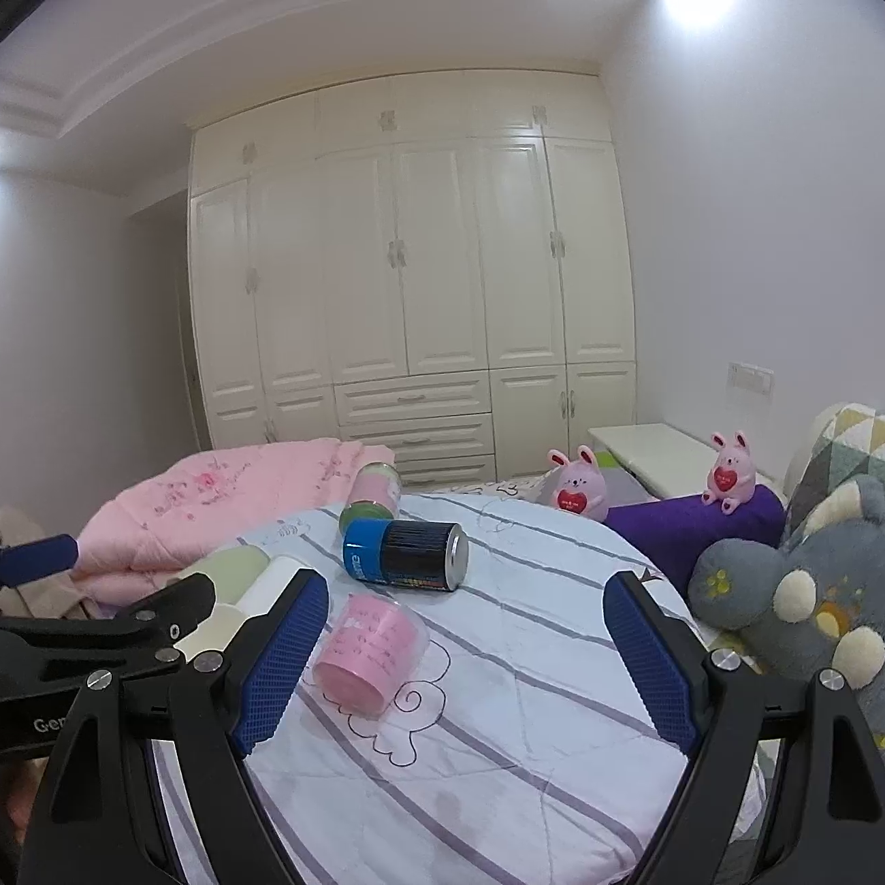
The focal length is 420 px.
Operator: Which of the pink cup and the cloth seen at x=182, y=515 is at the greater distance from the camera?
Robot: the cloth
Operator: The blue-and-black can width? No need to be exact. Spell it out.
Robot: six centimetres
Operator: Of the grey plush and the blue-and-black can, which has the smaller depth?
Robot: the blue-and-black can
Operator: Need to know how long the blue-and-black can is before moving on. No need to be exact. Spell it out.
Robot: twelve centimetres
